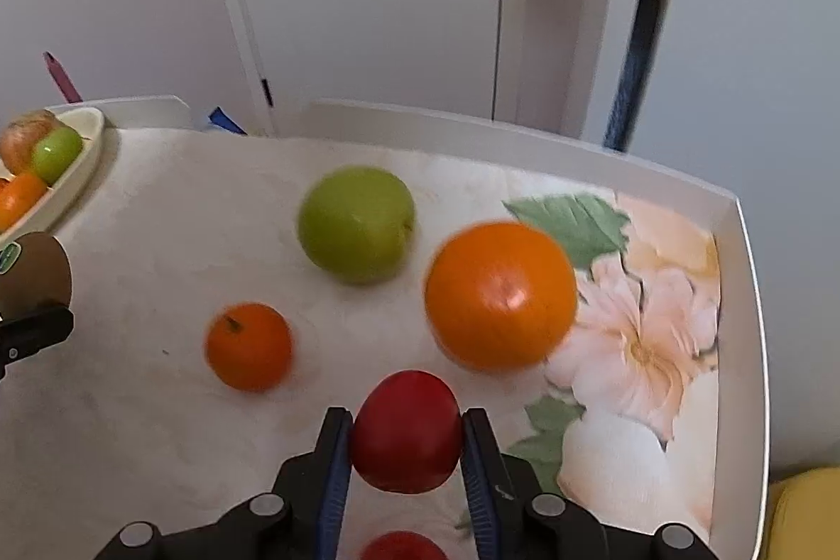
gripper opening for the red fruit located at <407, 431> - 1.2in
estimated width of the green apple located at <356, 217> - 2.0in
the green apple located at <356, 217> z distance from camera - 6.9in
